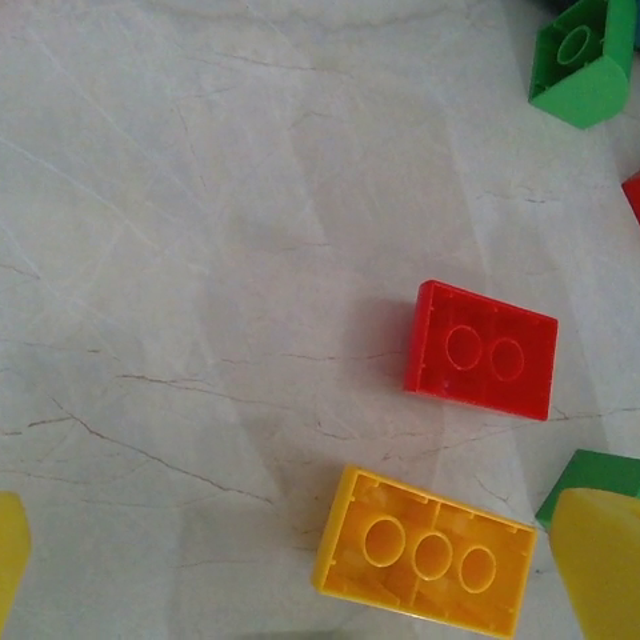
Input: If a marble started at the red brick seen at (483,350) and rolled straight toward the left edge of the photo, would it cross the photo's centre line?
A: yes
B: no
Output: A
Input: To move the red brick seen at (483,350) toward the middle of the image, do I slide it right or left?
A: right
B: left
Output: B
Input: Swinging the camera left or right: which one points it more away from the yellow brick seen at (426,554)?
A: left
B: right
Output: A
